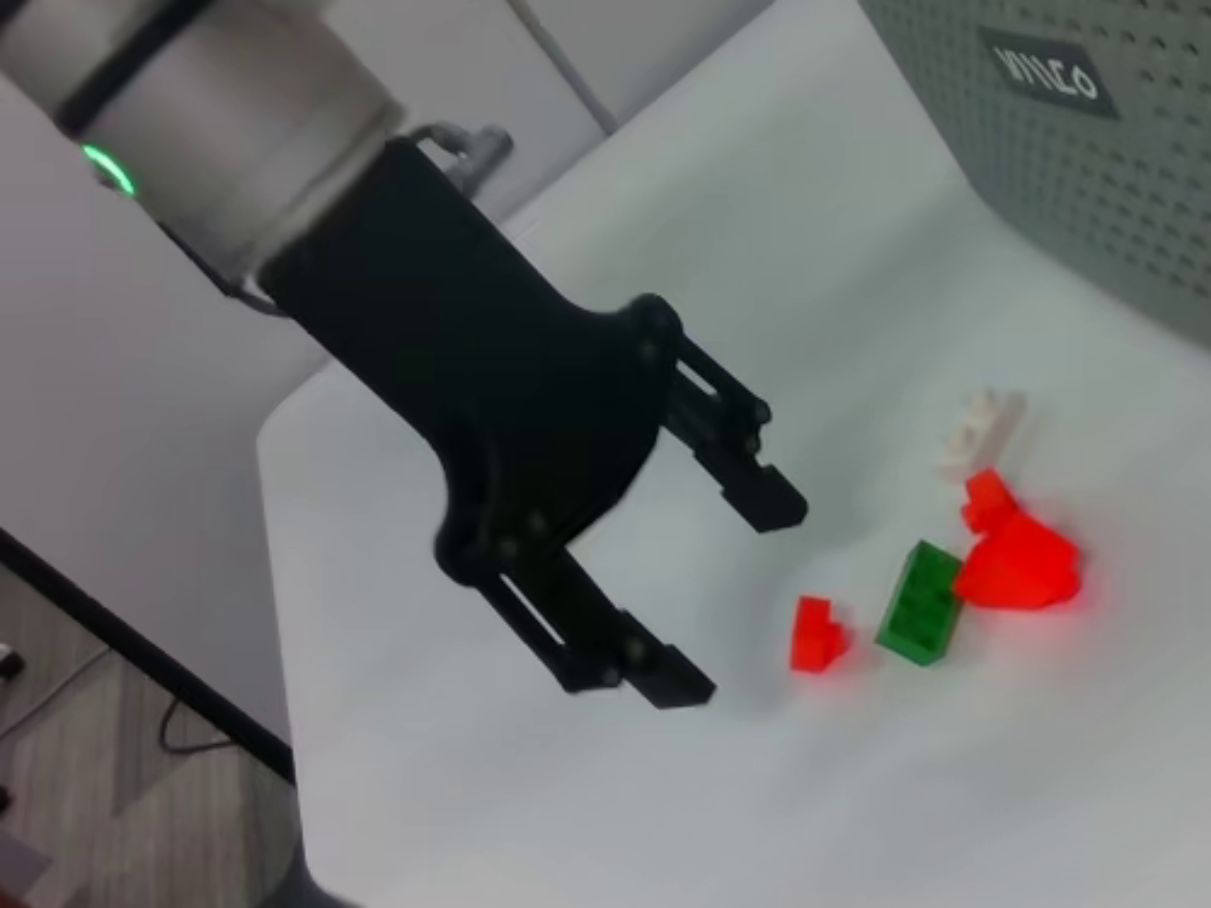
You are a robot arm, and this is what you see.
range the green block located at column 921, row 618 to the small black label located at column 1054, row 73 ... 0.146m
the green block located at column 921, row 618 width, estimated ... 0.019m
